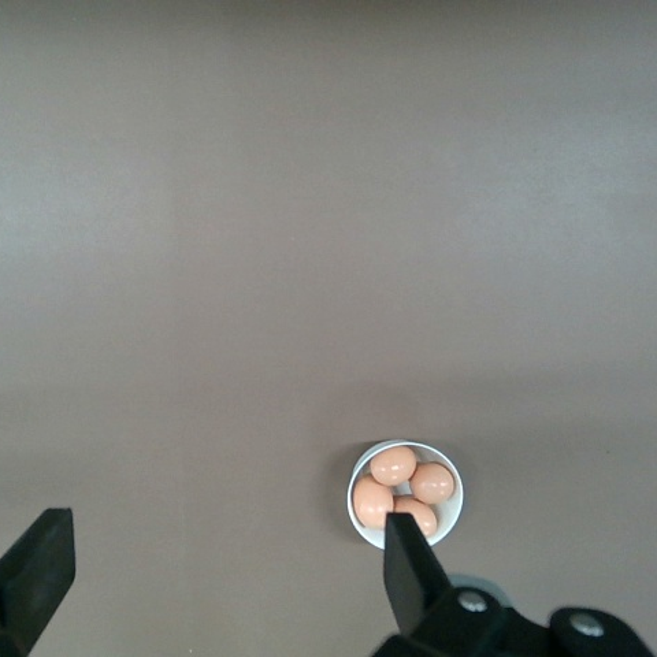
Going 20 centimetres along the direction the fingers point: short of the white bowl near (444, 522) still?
yes
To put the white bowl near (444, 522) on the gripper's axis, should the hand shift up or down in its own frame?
down
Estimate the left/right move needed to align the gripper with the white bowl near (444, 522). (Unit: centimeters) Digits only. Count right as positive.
19.4
